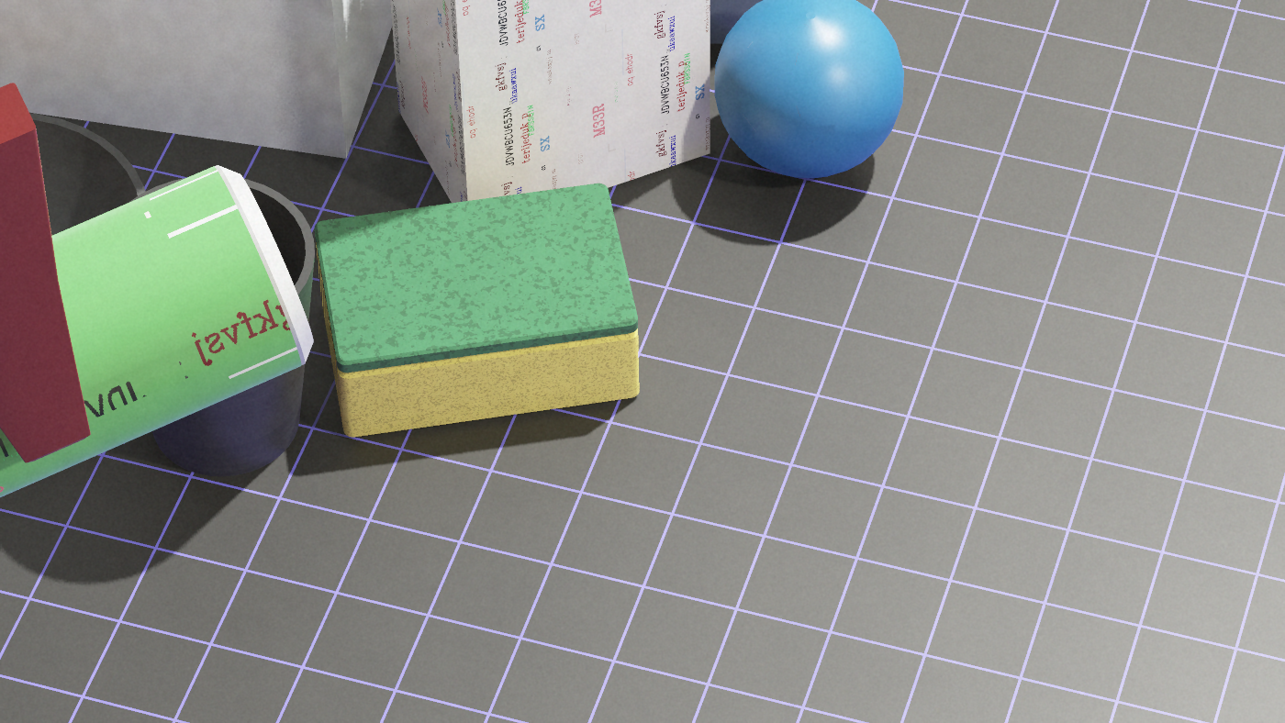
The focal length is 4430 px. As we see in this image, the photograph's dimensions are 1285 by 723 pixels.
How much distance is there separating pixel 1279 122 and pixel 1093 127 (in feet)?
0.221

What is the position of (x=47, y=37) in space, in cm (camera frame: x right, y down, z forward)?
(-21.2, -11.6, 157.9)

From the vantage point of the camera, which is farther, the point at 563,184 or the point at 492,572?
the point at 563,184

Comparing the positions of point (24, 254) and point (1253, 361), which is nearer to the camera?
point (24, 254)

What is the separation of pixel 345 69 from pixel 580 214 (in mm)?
112

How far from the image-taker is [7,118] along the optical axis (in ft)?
3.213

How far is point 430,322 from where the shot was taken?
1489 mm

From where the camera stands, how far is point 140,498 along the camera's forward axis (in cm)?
149.3

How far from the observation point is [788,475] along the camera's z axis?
149.6 centimetres

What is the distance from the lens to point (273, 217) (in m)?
1.474

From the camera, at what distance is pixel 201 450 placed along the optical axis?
148.7 centimetres

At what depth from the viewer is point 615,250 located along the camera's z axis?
1.509 meters

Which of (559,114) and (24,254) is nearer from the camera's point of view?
(24,254)

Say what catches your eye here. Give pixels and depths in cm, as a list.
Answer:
- sponge [477, 309]: 149.3 cm

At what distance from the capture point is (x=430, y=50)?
5.037 ft

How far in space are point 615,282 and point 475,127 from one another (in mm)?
78

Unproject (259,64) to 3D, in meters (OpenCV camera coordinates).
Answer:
(-0.135, -0.105, 1.567)

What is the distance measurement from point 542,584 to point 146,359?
42.8 cm
